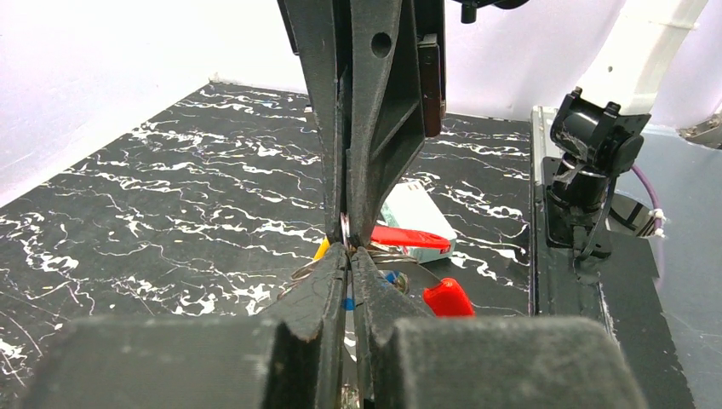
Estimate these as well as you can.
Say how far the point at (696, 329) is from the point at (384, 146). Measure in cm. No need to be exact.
40 cm

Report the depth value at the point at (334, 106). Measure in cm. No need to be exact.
15 cm

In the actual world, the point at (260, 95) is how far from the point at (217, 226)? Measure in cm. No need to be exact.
42 cm

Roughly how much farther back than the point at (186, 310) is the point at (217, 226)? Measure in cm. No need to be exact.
10 cm

